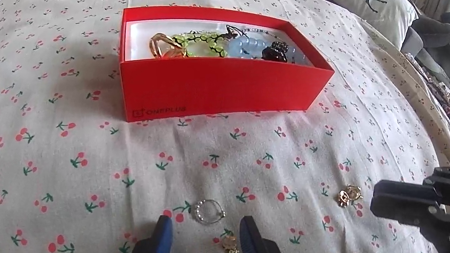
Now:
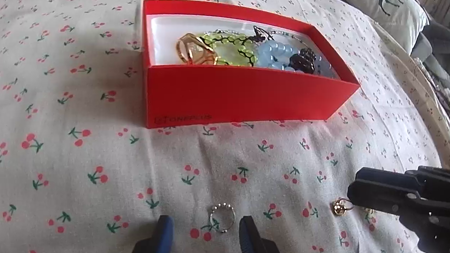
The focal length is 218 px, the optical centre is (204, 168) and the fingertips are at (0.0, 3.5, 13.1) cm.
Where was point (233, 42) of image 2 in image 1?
[206, 41]
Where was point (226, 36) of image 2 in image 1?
[199, 35]
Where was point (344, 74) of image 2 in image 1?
[318, 62]
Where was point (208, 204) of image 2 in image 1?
[180, 188]
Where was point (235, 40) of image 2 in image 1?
[207, 39]
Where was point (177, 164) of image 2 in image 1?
[152, 151]
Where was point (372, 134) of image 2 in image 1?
[356, 122]
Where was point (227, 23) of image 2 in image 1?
[202, 25]
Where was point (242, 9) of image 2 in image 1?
[215, 10]
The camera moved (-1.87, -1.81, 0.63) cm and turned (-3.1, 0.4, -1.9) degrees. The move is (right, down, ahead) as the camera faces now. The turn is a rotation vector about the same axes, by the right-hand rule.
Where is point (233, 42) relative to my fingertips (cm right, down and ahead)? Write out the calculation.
Match in image 1: (206, 41)
Lens distortion: too large to triangulate
Estimated depth ~ 14.9 cm
Right of the camera ~ 2.3 cm
Down from the camera ~ -9.8 cm
From the fingertips = (right, down, depth) - fingertips = (2.3, -9.8, 14.9) - (0.0, 3.5, 13.1) = (2.3, -13.3, 1.8) cm
Between the fingers? no
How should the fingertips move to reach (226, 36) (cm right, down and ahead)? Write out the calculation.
Match in image 1: (199, 35)
Lens distortion: too large to triangulate
Estimated depth ~ 15.1 cm
Right of the camera ~ 1.8 cm
Down from the camera ~ -10.6 cm
From the fingertips = (right, down, depth) - fingertips = (1.8, -10.6, 15.1) - (0.0, 3.5, 13.1) = (1.8, -14.1, 2.0) cm
Between the fingers? no
